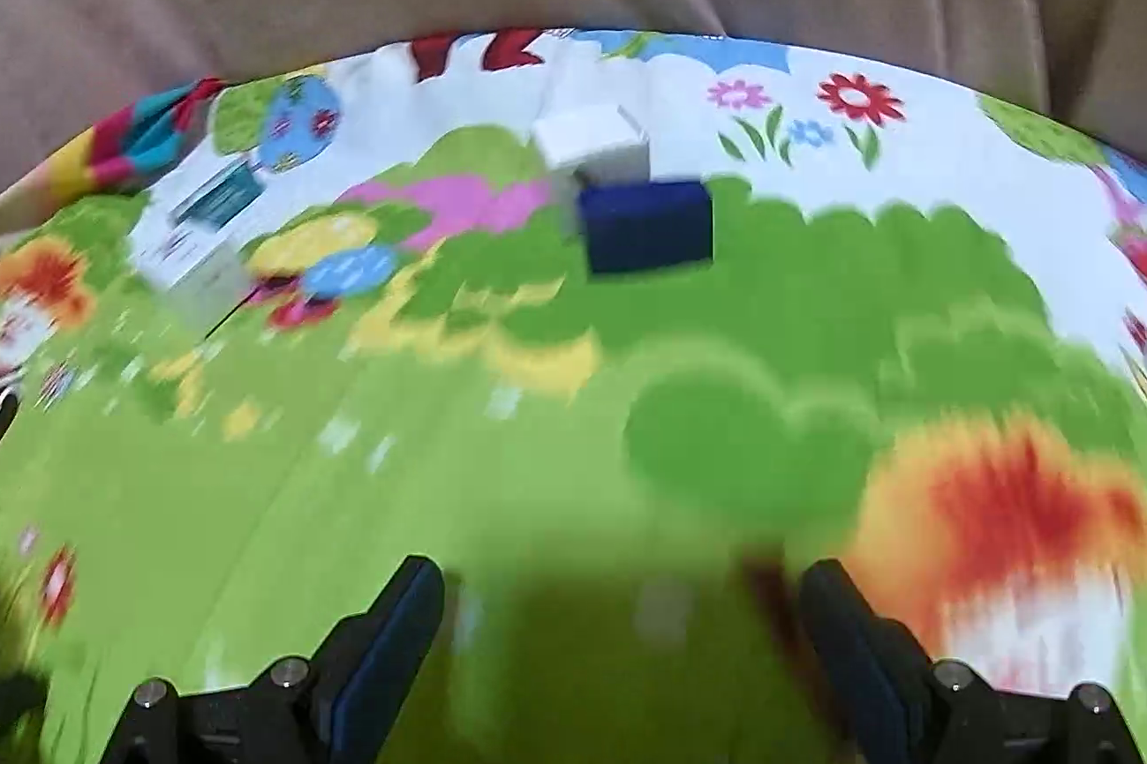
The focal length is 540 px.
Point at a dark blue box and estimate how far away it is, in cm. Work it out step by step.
Position in the image: (632, 225)
Endpoints: (582, 232), (712, 222)
Apparent span = √((712 − 582)² + (232 − 222)²) = 130 px
Physical span ≈ 4.7 cm
Depth = focal length × physical span ÷ apparent span = 540 × 4.7 ÷ 130 = 19.5 cm
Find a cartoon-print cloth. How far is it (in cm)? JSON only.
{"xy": [976, 356], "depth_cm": 15.2}
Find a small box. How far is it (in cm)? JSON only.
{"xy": [196, 269], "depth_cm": 19.0}
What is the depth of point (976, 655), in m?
0.10
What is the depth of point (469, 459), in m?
0.15
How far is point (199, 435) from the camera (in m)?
0.17
